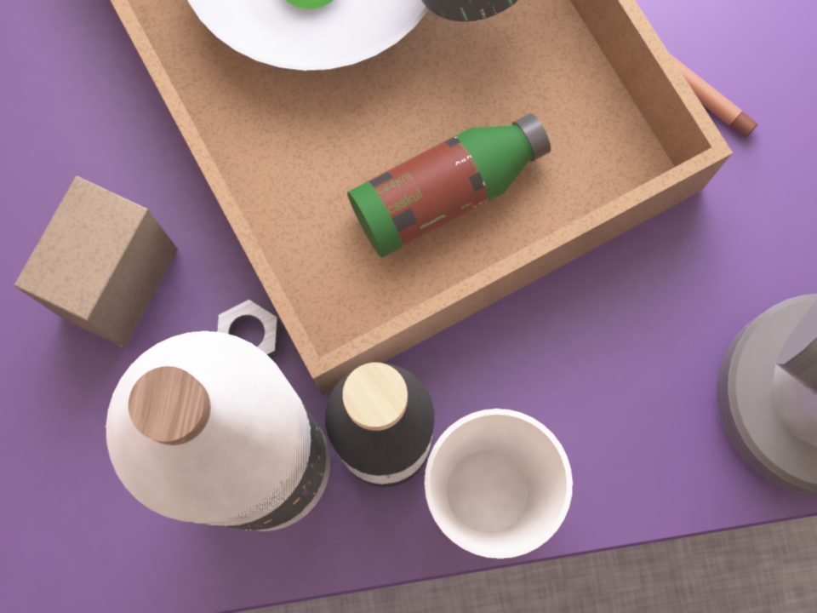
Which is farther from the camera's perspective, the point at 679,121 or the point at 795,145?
the point at 795,145

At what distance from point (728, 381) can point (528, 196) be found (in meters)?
0.184

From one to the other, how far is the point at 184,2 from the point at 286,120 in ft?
0.387

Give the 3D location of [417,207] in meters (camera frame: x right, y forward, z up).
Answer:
(0.006, 0.736, 0.064)

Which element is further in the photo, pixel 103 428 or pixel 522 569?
pixel 522 569

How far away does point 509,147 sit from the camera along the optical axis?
74.8 centimetres

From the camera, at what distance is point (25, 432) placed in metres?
0.755

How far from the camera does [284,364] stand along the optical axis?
76.4cm

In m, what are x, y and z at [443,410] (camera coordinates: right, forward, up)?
(0.024, 0.758, -0.070)

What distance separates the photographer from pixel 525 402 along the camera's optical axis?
0.759 metres

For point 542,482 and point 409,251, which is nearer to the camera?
point 542,482

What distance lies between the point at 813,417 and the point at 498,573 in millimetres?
771

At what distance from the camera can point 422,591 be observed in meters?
1.384

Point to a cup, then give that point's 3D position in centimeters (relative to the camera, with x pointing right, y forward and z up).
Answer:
[498, 483], at (5.9, 74.4, -11.6)

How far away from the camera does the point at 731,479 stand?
748 millimetres

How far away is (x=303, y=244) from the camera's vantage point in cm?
77.9

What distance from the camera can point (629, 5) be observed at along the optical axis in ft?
2.424

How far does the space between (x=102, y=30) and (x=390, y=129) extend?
0.221 meters
